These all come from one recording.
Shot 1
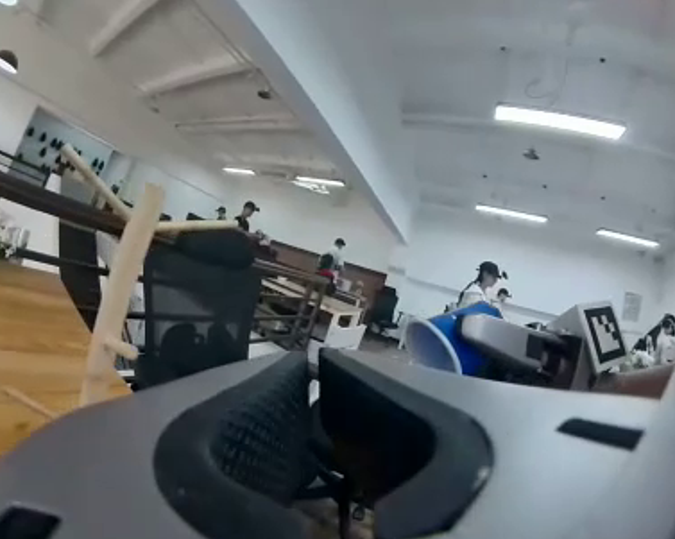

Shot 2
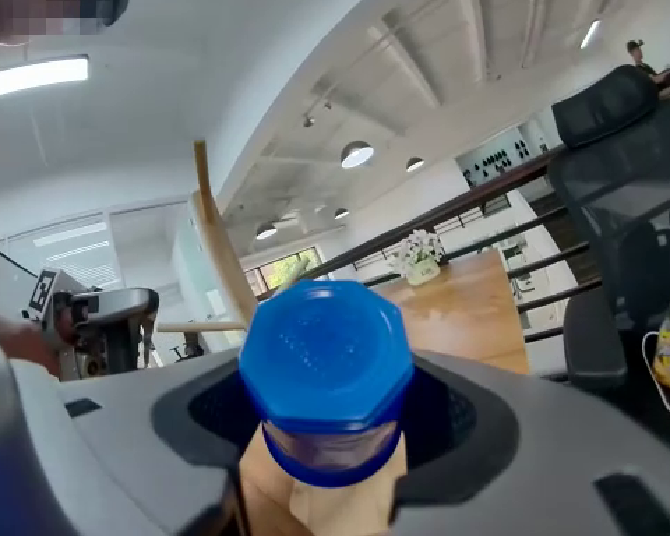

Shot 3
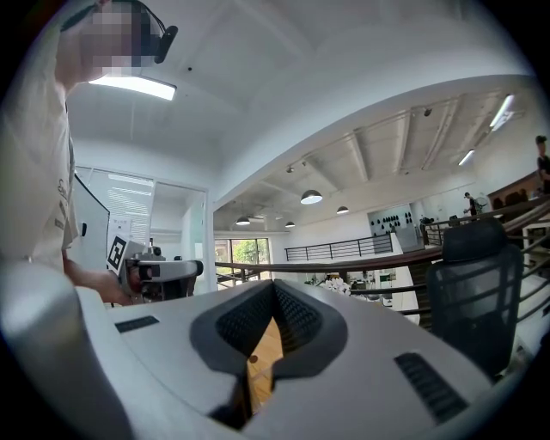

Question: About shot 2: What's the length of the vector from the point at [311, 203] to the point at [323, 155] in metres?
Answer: I'd say 1.95 m.

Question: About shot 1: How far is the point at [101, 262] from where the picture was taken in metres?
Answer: 4.29 m or so.

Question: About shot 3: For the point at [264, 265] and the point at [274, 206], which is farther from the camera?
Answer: The point at [274, 206] is the more distant one.

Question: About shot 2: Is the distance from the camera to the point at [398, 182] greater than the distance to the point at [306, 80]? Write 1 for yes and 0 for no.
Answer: 1

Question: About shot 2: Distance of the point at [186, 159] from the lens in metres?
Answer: 2.12 m.

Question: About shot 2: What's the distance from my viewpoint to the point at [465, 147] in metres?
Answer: Maybe 5.27 m.

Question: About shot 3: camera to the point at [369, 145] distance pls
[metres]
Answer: Roughly 3.31 m.

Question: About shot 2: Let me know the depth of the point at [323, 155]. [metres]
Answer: It's 5.02 m away.

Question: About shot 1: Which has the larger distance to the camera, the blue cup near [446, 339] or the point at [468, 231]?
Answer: It's the point at [468, 231].

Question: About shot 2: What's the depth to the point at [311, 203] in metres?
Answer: It's 6.74 m away.

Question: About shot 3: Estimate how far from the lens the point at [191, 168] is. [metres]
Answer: That's 2.12 m.

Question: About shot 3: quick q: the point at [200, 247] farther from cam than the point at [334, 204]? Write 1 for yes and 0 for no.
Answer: 0

